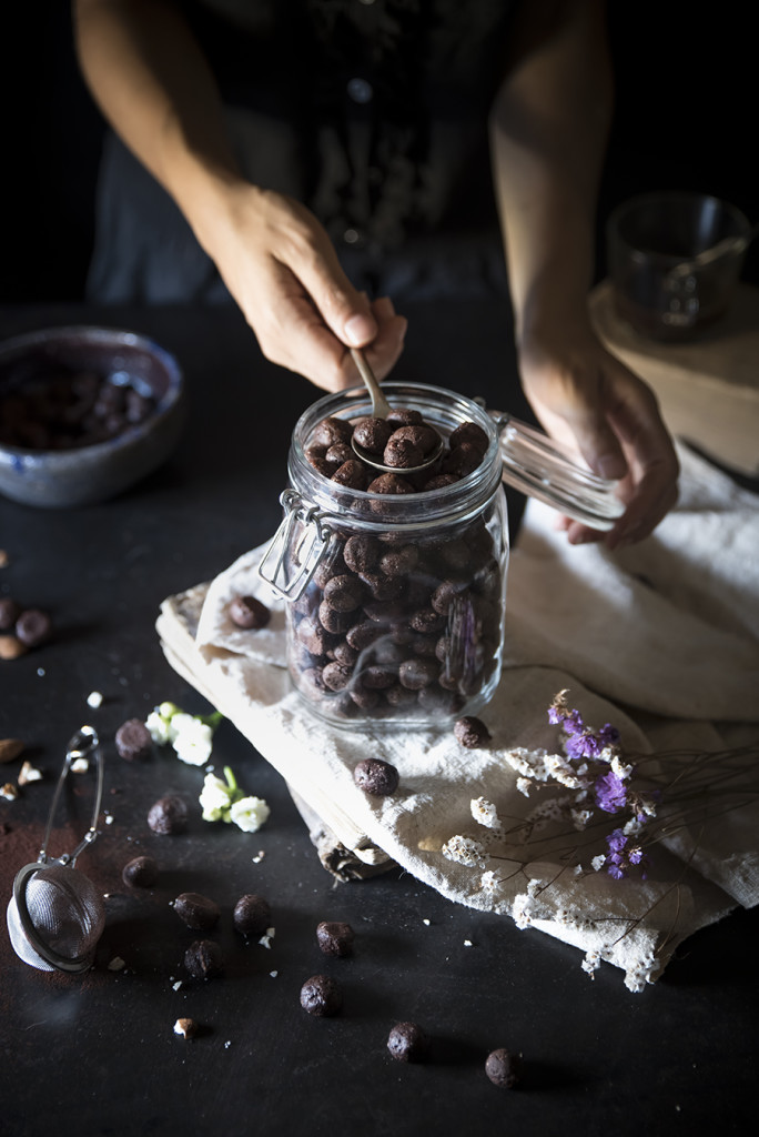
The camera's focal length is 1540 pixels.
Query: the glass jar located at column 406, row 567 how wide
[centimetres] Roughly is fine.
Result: 11 centimetres
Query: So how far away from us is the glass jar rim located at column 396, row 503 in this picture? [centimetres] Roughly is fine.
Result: 65 centimetres
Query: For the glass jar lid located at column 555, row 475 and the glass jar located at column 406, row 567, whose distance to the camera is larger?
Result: the glass jar lid
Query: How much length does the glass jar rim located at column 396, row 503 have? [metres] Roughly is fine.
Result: 0.09 metres
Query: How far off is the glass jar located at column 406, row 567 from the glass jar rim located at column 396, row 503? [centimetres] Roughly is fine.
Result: 3 centimetres
